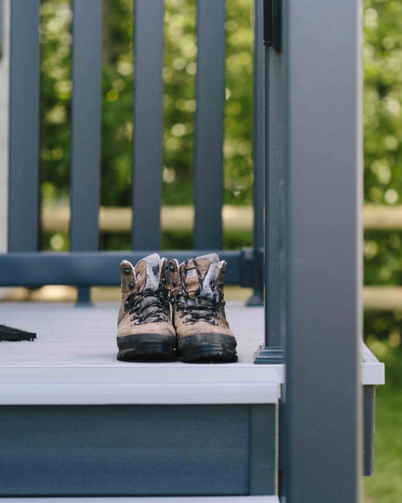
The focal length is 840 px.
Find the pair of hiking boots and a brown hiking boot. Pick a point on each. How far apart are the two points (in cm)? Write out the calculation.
Pair of hiking boots: at (187, 311), depth ≈ 154.3 cm
Brown hiking boot: at (201, 311), depth ≈ 153.7 cm
Gap in the image plane ≈ 2.6 cm
Depth gap = 154.3 − 153.7 = 0.6 cm
Total distance = √(gap in the image plane² + depth gap²) = √(2.6² + 0.6²) = 2.7 cm
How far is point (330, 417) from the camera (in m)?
1.250
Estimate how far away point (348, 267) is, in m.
1.248
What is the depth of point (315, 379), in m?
1.253
